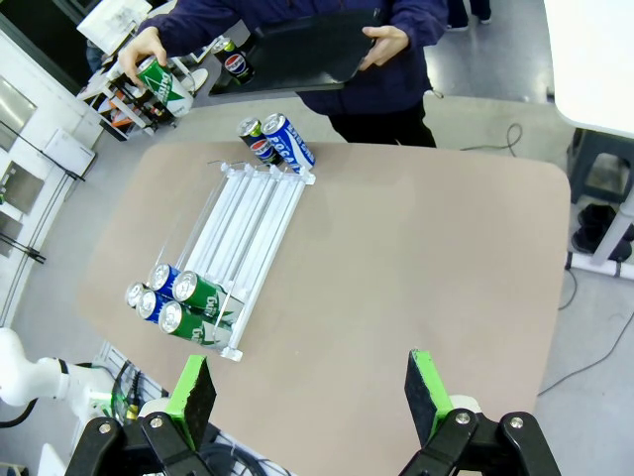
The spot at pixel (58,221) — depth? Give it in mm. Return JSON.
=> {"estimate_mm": 3363}
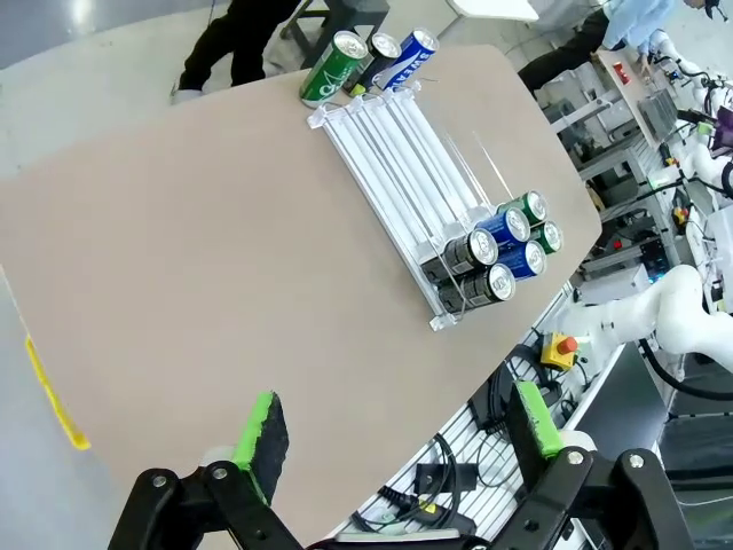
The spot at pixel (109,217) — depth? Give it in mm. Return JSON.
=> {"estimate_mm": 426}
